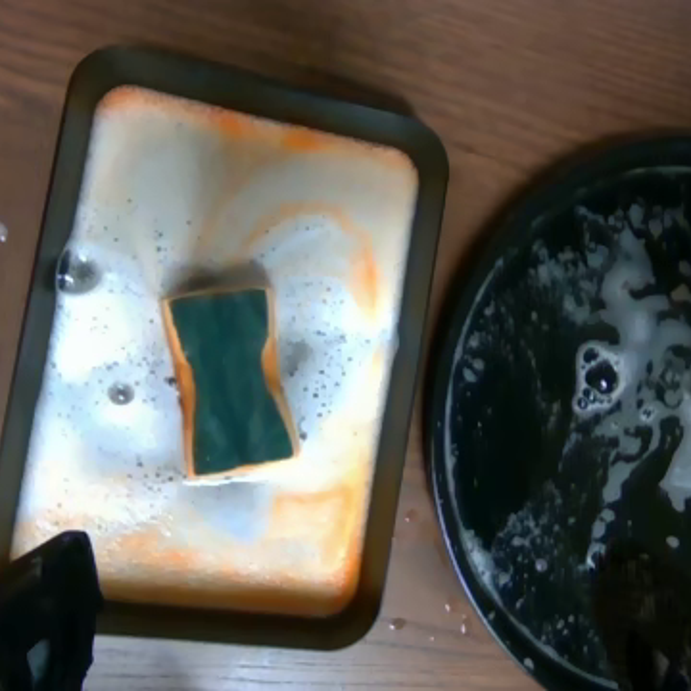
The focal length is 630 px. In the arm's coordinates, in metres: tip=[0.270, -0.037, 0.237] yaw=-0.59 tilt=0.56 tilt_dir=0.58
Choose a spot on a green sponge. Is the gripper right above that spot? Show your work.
Green sponge: at (231, 375)
Spot straight below the gripper: (239, 437)
Gap right in the image ~ -0.005 m
Gap up in the image ~ 0.030 m
Image right, in the arm's axes = (cos(yaw), sin(yaw)) = (cos(-0.59), sin(-0.59)) = (0.831, -0.556)
Image up, in the arm's axes = (-sin(yaw), cos(yaw)) = (0.556, 0.831)
Move = gap right * image right + gap up * image up = -0.005 * (0.831, -0.556) + 0.030 * (0.556, 0.831) = (0.013, 0.028) m
Goal = tip + move = (0.270, -0.037) + (0.013, 0.028) = (0.283, -0.009) m
Length of the move = sqrt(0.013**2 + 0.028**2) = 0.031 m
Lined up (within 0.02 m)? 0.031 >= 0.02, so no
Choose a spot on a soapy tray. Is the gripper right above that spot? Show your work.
Soapy tray: at (131, 461)
Spot straight below the gripper: (239, 437)
Gap right in the image ~ -0.052 m
Gap up in the image ~ -0.013 m
Image right, in the arm's axes = (cos(yaw), sin(yaw)) = (cos(-0.59), sin(-0.59)) = (0.831, -0.556)
Image up, in the arm's axes = (-sin(yaw), cos(yaw)) = (0.556, 0.831)
Move = gap right * image right + gap up * image up = -0.052 * (0.831, -0.556) + (-0.013) * (0.556, 0.831) = (-0.050, 0.018) m
Goal = tip + move = (0.270, -0.037) + (-0.050, 0.018) = (0.220, -0.019) m
Length of the move = sqrt((-0.050)**2 + 0.018**2) = 0.053 m
Lined up (within 0.02 m)? 0.053 >= 0.02, so no
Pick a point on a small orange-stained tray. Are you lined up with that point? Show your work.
Small orange-stained tray: at (52, 231)
Spot straight below the gripper: (239, 437)
Gap right in the image ~ -0.091 m
Gap up in the image ~ 0.100 m
Image right, in the arm's axes = (cos(yaw), sin(yaw)) = (cos(-0.59), sin(-0.59)) = (0.831, -0.556)
Image up, in the arm's axes = (-sin(yaw), cos(yaw)) = (0.556, 0.831)
Move = gap right * image right + gap up * image up = -0.091 * (0.831, -0.556) + 0.100 * (0.556, 0.831) = (-0.020, 0.134) m
Goal = tip + move = (0.270, -0.037) + (-0.020, 0.134) = (0.250, 0.097) m
Length of the move = sqrt((-0.020)**2 + 0.134**2) = 0.135 m
Lined up (within 0.02 m)? 0.135 >= 0.02, so no
